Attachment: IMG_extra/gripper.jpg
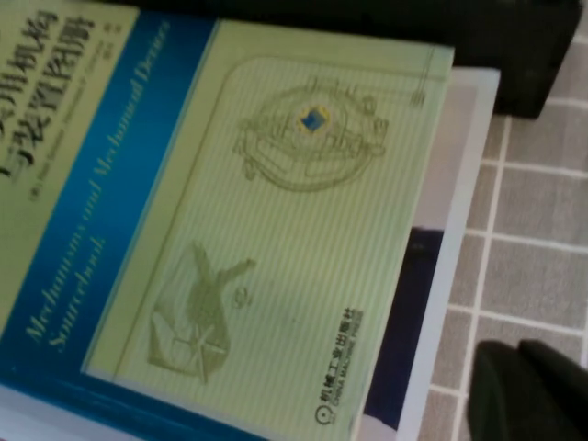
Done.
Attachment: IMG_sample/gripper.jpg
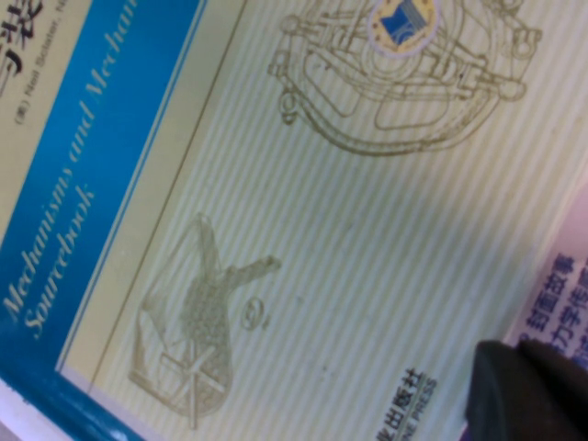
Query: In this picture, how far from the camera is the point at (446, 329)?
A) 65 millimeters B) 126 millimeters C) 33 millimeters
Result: B
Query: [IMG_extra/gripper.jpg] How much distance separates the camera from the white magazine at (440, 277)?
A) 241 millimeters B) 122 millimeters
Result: A
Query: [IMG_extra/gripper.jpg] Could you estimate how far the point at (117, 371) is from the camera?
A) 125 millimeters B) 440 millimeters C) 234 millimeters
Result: C
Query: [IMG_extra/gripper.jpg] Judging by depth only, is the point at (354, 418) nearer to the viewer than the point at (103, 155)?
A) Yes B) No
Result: A
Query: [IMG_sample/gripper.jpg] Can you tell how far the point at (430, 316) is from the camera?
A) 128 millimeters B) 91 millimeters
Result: A
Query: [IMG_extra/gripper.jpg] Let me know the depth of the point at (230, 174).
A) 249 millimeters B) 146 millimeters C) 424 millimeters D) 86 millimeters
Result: A
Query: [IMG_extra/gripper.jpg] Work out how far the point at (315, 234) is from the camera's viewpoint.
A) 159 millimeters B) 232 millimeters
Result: B
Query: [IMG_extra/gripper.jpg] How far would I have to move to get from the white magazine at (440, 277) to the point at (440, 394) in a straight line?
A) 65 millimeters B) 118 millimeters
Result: A
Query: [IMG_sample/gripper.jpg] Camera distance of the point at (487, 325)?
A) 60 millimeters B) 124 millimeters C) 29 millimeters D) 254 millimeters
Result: B
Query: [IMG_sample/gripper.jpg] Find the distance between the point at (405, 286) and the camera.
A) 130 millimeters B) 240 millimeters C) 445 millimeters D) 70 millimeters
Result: A
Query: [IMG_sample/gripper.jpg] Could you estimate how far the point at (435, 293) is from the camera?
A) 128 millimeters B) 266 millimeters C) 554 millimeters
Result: A
